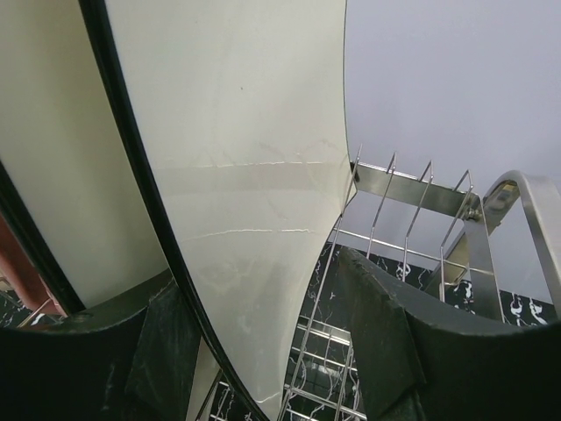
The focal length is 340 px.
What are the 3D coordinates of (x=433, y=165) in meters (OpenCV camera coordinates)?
(0.247, -0.079, 0.554)

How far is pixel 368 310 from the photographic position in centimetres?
10.8

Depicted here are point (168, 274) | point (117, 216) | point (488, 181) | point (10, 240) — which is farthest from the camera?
point (488, 181)

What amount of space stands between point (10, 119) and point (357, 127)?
1.737ft

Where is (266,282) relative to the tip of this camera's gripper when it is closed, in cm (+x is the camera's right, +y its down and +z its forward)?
(-0.6, 1.5, 2.1)

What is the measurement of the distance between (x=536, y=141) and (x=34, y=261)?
1.958ft

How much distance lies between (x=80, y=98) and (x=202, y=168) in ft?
0.124

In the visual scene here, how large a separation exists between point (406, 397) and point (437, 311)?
0.82 inches

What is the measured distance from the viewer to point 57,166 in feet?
0.232

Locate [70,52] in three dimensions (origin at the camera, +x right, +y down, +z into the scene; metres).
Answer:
(-0.040, -0.031, 0.064)

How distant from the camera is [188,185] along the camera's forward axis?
0.094 metres

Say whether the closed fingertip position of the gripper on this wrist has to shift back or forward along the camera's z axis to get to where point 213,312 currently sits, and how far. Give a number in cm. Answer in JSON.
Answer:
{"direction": "back", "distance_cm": 3.0}

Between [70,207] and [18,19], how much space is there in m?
0.037

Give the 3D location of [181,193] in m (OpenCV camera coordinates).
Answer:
(-0.027, -0.005, 0.091)

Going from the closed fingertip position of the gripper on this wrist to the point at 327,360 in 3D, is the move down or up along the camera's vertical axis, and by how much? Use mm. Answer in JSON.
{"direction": "down", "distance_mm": 216}

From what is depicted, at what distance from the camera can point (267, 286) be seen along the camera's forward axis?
0.564ft

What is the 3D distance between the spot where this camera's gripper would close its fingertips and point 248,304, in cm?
2.4

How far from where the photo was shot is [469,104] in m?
0.478

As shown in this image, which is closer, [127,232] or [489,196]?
[127,232]

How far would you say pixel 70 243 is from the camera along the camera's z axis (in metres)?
0.080

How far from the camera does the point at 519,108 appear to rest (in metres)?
0.463

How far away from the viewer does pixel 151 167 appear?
0.256 feet

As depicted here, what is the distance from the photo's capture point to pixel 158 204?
8.0 centimetres

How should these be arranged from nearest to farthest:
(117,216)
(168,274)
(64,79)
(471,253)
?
(64,79), (117,216), (168,274), (471,253)

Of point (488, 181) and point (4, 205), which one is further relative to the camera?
point (488, 181)

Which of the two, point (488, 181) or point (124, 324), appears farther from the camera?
point (488, 181)

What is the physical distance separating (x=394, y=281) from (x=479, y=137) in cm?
49.5
